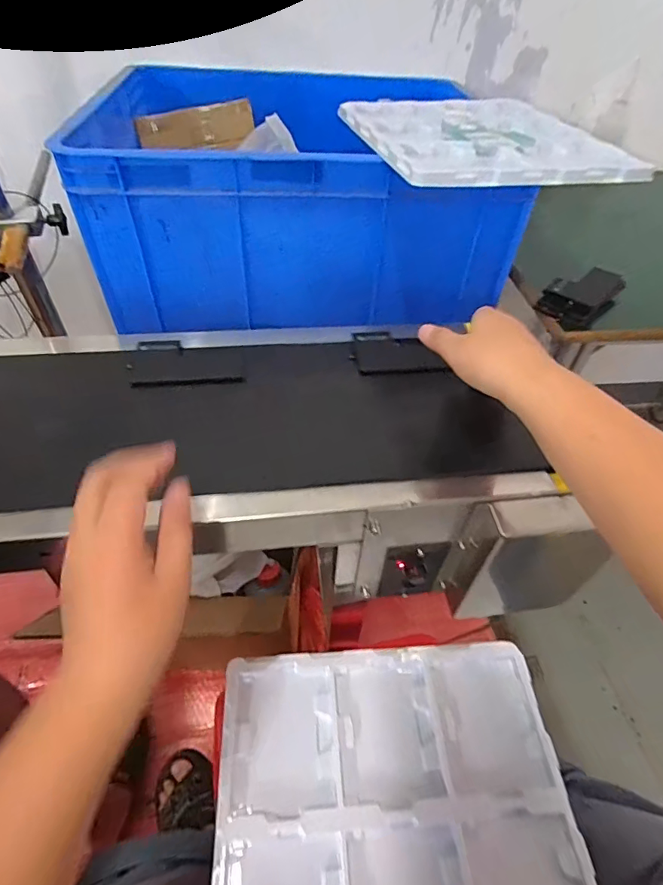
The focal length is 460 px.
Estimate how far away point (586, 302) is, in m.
0.60
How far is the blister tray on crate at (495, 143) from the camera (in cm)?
58.9
